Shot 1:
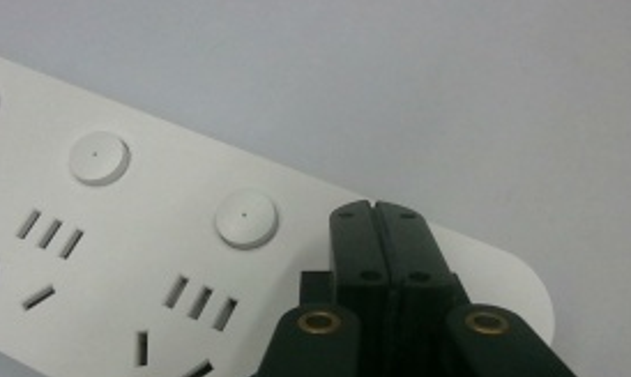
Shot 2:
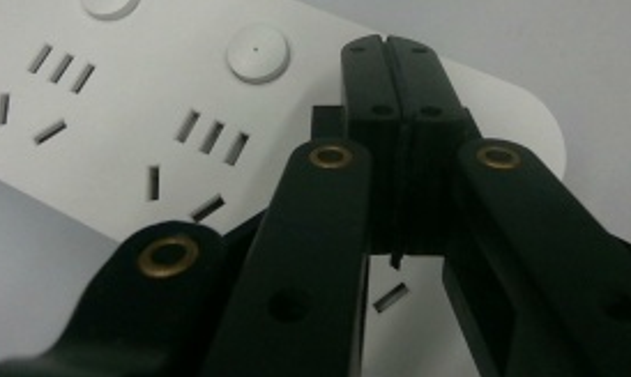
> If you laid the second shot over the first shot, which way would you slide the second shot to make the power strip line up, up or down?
down
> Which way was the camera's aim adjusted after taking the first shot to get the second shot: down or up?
down
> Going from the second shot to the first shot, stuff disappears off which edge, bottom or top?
bottom
